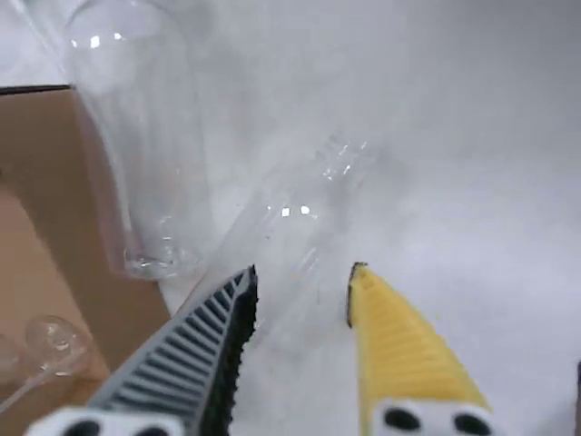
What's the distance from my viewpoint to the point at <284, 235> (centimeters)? about 18.8cm
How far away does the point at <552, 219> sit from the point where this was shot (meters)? about 0.160m
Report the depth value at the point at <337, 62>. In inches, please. about 6.2in
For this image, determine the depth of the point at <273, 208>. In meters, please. about 0.185m
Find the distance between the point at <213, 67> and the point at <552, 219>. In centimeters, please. about 14.7cm
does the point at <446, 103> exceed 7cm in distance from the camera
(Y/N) Y
